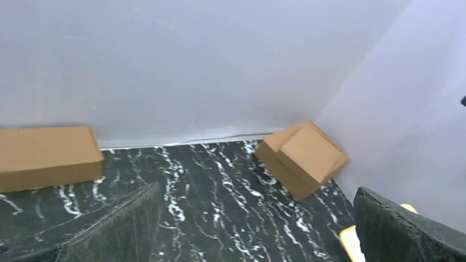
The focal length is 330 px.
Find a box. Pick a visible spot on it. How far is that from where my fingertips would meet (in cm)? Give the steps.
Where the fingertips would meet: at (255, 192), depth ≈ 14.9 cm
Box: at (48, 157), depth ≈ 55.5 cm
Ahead = object depth - fingertip depth = 55.5 - 14.9 = 40.6 cm
Right of the fingertips ≈ -36.2 cm
Down from the fingertips ≈ -0.9 cm
Straight-line distance = sqrt(ahead^2 + right^2 + down^2) = sqrt(40.6^2 + (-36.2)^2 + (-0.9)^2) = 54.4 cm
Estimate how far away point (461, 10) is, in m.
0.775
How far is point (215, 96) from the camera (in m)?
0.787
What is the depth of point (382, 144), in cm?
94.5
